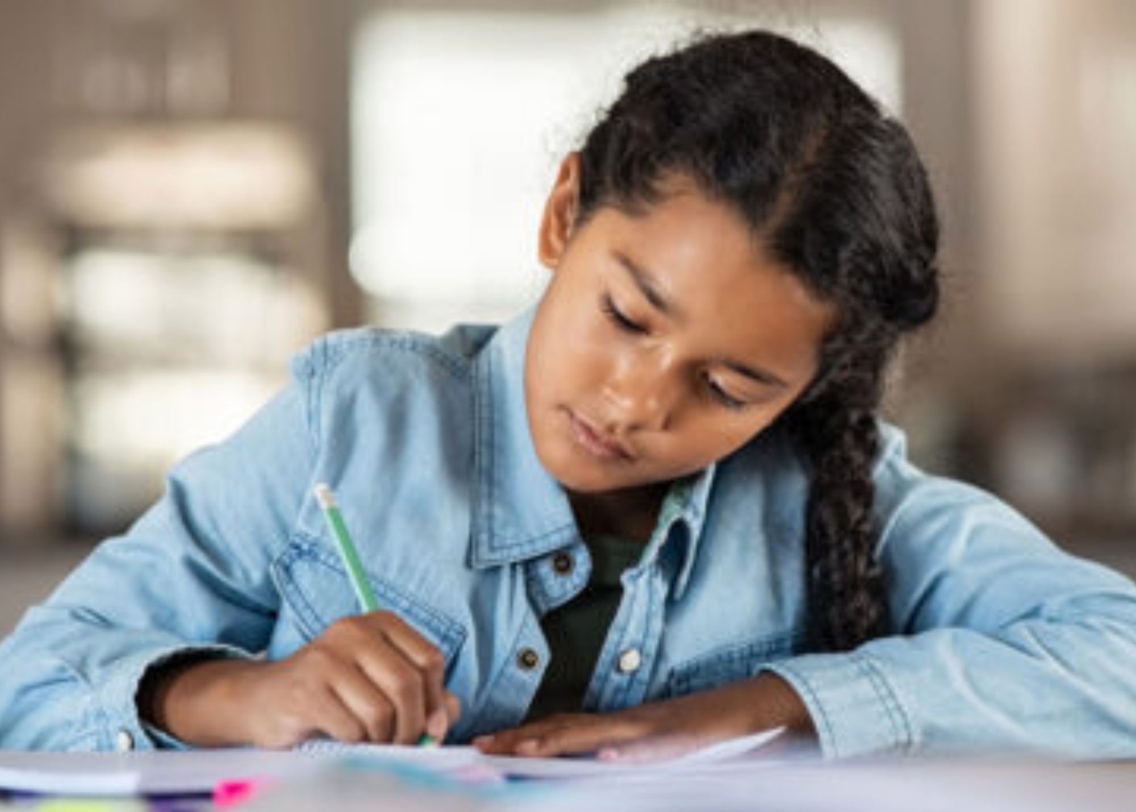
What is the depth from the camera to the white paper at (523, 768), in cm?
133.5
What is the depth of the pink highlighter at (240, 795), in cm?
124.9
